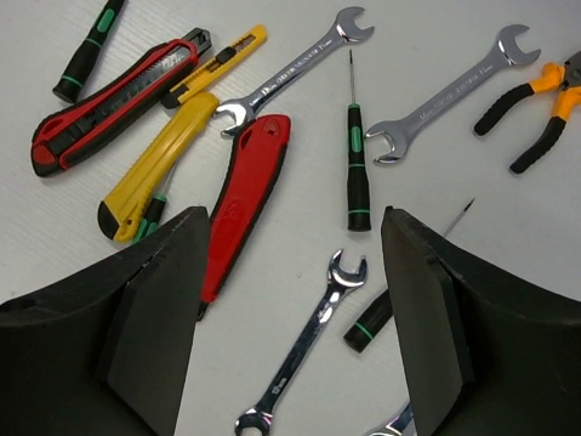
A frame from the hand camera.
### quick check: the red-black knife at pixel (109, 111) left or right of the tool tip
left

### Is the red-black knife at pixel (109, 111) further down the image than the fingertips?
no

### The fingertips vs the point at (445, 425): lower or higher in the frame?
higher

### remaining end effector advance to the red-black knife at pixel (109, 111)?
6.5 inches

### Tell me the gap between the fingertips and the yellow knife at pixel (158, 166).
8.4 inches

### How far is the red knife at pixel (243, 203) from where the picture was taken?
13.1 inches

